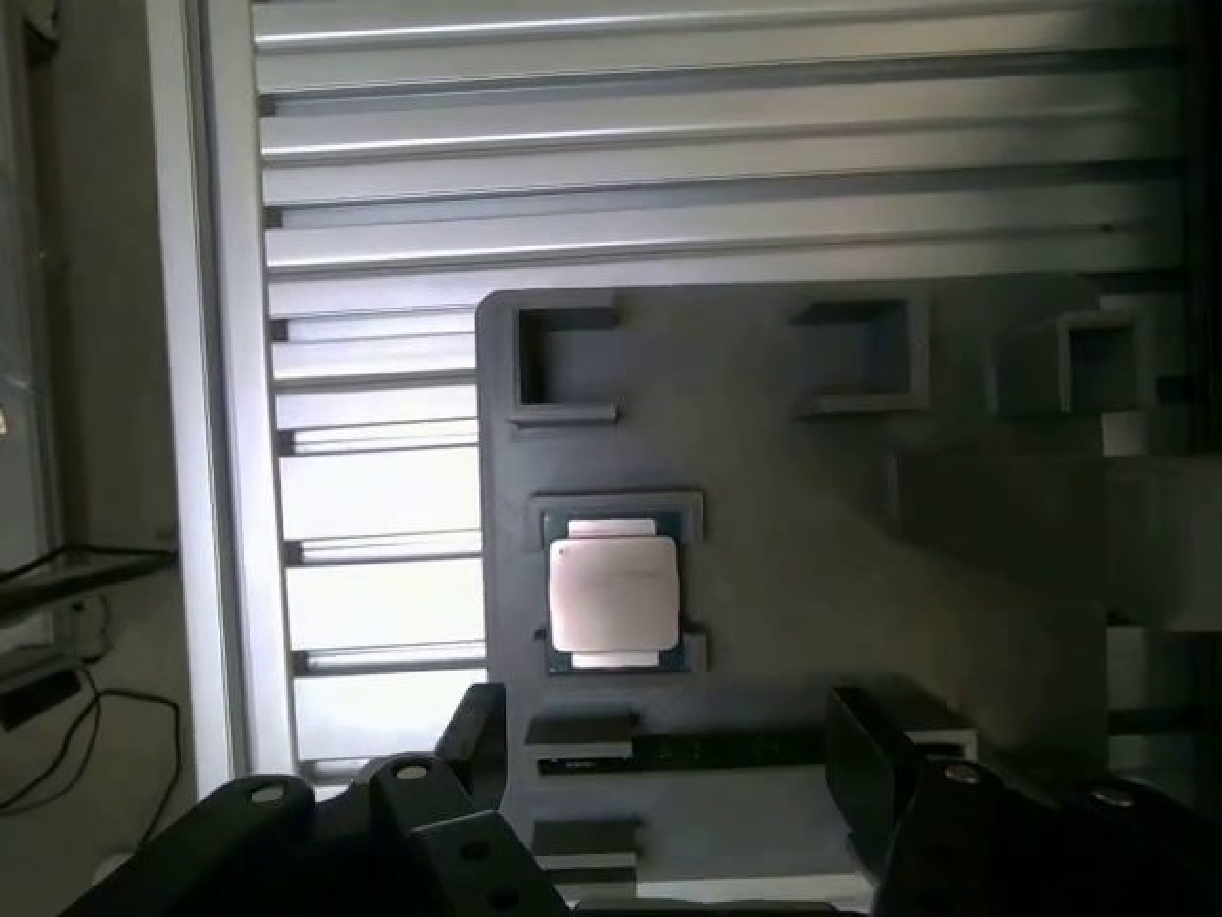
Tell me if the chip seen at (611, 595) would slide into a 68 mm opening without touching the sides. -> yes
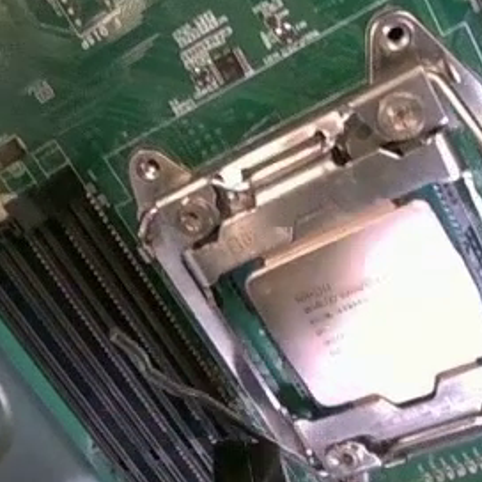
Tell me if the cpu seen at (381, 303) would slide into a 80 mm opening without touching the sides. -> yes
